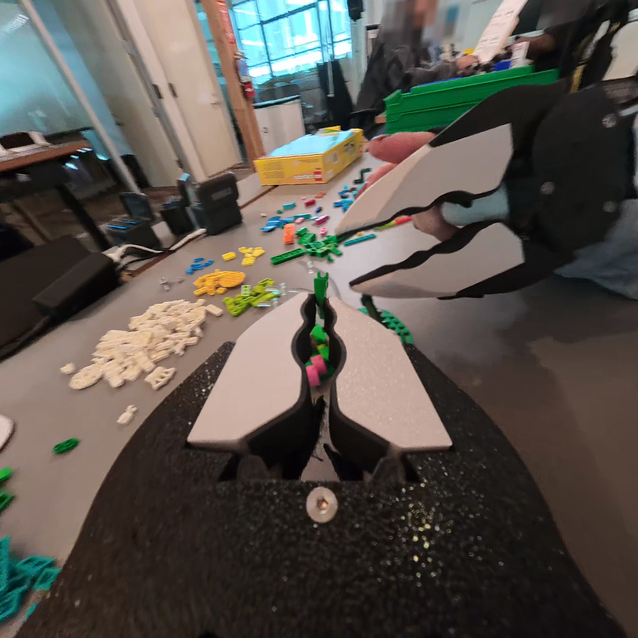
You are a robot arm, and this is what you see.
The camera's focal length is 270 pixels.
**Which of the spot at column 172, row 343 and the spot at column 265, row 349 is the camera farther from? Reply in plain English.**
The spot at column 172, row 343 lies farther out.

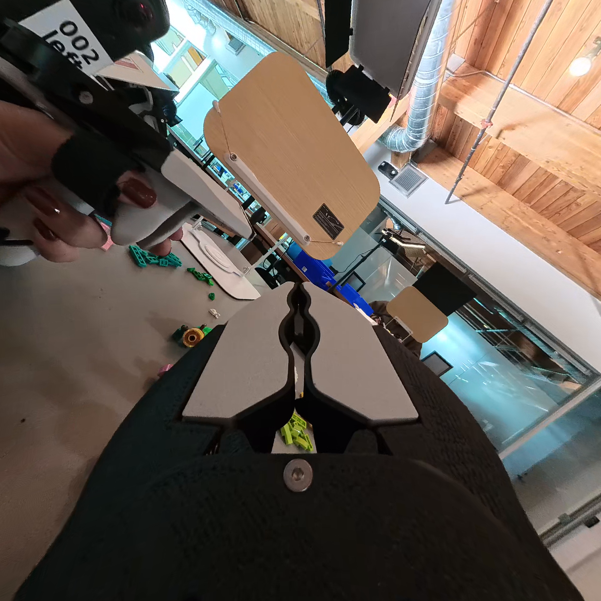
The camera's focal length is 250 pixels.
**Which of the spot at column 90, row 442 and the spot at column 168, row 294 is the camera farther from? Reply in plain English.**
The spot at column 168, row 294 lies farther out.

